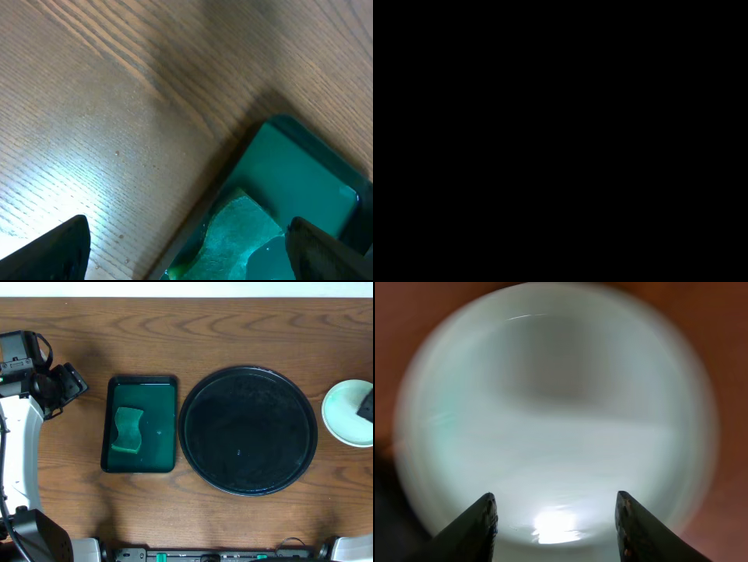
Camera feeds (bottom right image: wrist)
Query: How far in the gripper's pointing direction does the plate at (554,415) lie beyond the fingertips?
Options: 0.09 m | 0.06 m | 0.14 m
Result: 0.09 m
